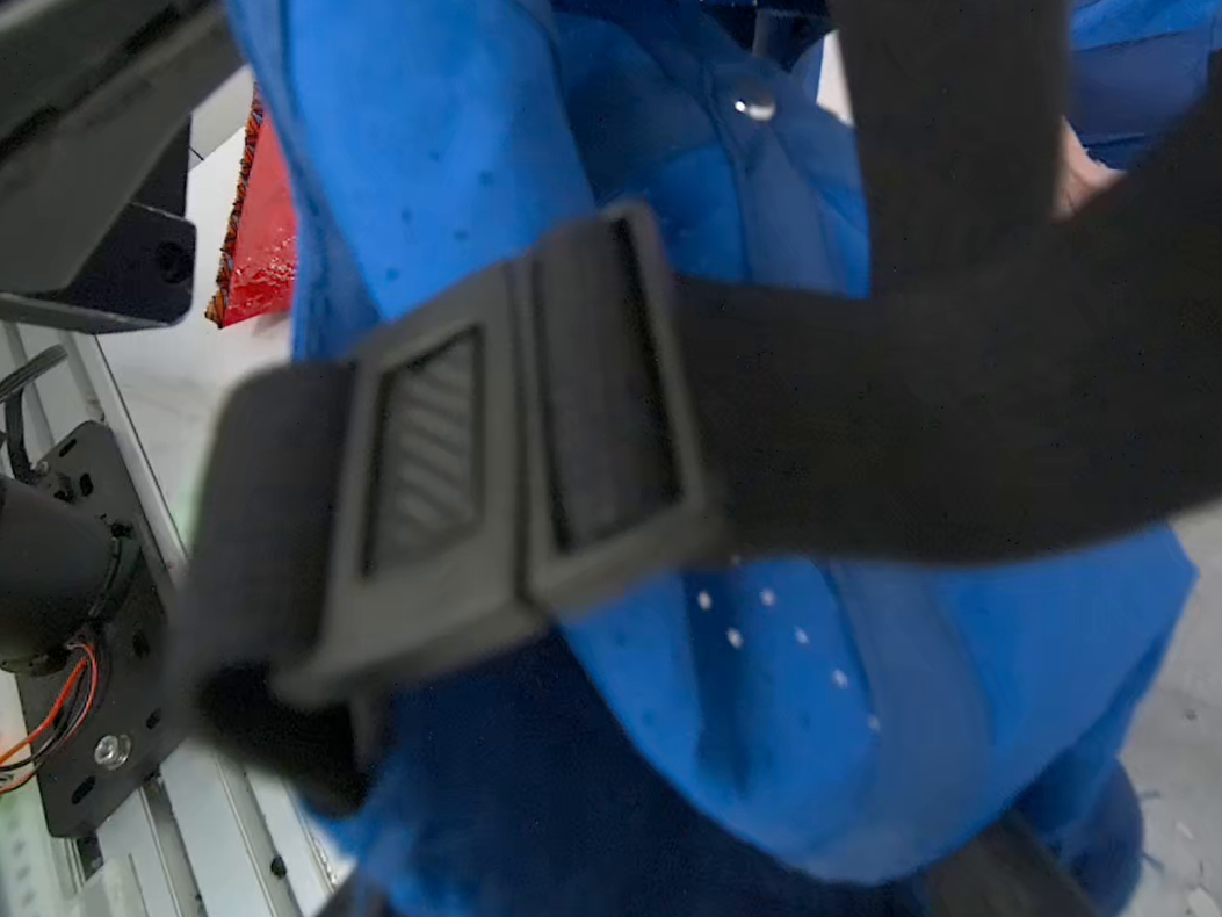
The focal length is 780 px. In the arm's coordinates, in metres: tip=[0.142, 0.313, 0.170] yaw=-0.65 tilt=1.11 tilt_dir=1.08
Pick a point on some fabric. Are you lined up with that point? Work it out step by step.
Fabric: pixel (546, 802)
Going straight down, the gripper lands at: (871, 902)
Gap right in the image ≈ -0.001 m
Gap up in the image ≈ -0.005 m, after correcting for the viewing angle (in raw pixels, the point is above the landing spot)
Image right, in the arm's axes = (cos(yaw), sin(yaw)) = (cos(-0.65), sin(-0.65)) = (0.796, -0.605)
Image up, in the arm's axes = (-sin(yaw), cos(yaw)) = (0.605, 0.796)
Move = gap right · image right + gap up · image up = -0.001 · (0.796, -0.605) + (-0.005) · (0.605, 0.796) = (-0.004, -0.003) m
Target = tip + move = (0.142, 0.313) + (-0.004, -0.003) = (0.138, 0.310) m
Length of the move = √((-0.004)² + (-0.003)²) = 0.005 m
Lined up (within 0.02 m)? 0.005 < 0.02, so yes
